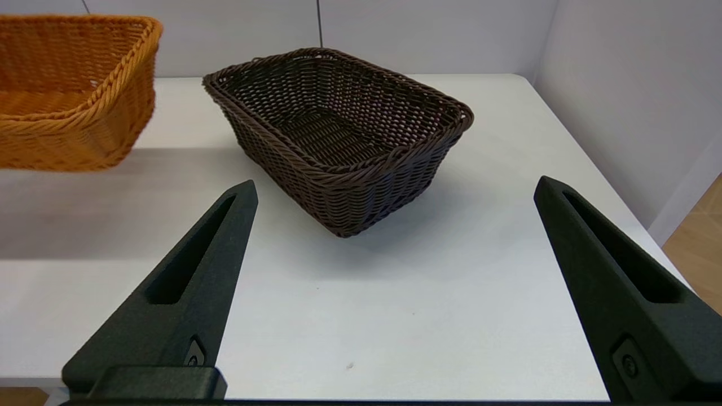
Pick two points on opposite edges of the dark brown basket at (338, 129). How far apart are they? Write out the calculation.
Real size ≈ 19.6 cm
Opposite edges: (272, 178), (377, 66)
Size in pixels = √((377 − 272)² + (178 − 66)²) = 154 px
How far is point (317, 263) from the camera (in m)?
0.36
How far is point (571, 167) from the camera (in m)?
0.47
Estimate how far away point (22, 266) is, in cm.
36.8
